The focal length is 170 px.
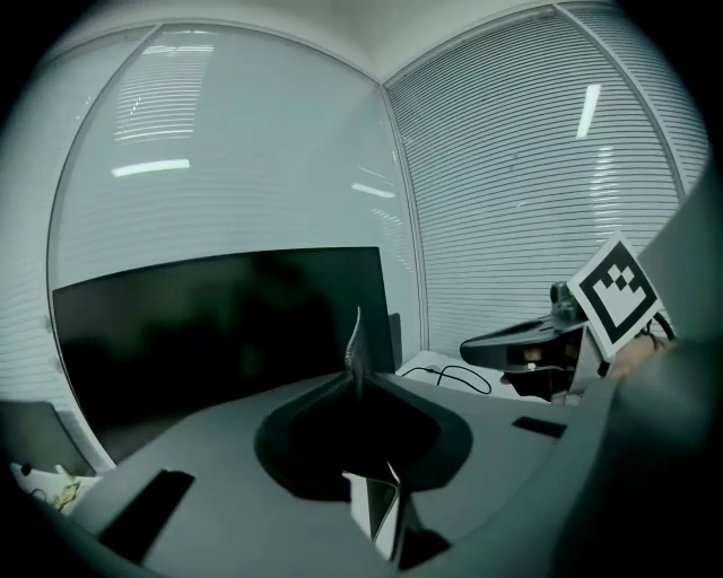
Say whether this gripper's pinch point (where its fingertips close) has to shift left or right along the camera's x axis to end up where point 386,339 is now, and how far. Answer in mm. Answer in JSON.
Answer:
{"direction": "right", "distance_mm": 48}

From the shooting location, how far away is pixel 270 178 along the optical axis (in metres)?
0.370

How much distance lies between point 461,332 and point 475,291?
7.71 inches

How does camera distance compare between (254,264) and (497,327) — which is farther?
(497,327)

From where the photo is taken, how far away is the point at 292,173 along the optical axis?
40.7 cm

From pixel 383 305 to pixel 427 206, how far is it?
2.041 ft

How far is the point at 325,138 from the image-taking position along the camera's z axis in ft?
1.534

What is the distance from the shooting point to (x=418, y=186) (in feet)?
2.376

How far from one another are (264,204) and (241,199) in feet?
0.196

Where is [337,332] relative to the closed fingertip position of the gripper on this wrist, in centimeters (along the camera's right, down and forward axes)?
(-4.6, 1.8, 16.6)

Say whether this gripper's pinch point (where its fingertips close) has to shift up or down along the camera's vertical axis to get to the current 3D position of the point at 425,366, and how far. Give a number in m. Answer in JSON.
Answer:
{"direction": "down", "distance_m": 0.272}

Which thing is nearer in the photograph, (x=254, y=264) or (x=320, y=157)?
(x=254, y=264)

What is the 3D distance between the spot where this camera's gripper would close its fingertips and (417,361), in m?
0.701

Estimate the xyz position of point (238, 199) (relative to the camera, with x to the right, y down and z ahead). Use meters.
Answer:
(-0.288, -0.216, 0.326)

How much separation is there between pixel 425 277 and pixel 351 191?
50.6cm

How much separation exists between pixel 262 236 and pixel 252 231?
2.7 cm

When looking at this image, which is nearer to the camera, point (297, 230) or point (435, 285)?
point (297, 230)

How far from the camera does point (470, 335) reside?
654 millimetres

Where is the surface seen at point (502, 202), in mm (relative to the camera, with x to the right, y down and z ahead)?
(524, -322, 479)

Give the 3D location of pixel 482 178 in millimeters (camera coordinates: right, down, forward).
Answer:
(479, -434, 509)

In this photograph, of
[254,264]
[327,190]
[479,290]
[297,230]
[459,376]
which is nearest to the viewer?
[254,264]

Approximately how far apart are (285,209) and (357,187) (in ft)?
0.945

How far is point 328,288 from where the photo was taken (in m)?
0.270

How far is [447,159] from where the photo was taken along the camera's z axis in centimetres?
58.7

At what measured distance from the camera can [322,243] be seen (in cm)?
47.4

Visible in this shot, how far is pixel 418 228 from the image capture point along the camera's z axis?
758mm

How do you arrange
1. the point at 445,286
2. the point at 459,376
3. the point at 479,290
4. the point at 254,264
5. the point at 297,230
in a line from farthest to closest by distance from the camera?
the point at 445,286 > the point at 479,290 > the point at 459,376 > the point at 297,230 > the point at 254,264
